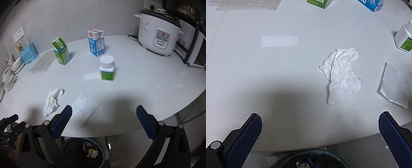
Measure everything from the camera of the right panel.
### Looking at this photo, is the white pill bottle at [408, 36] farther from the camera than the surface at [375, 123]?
yep

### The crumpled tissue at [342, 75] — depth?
0.217 m

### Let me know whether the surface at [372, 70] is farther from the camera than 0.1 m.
yep

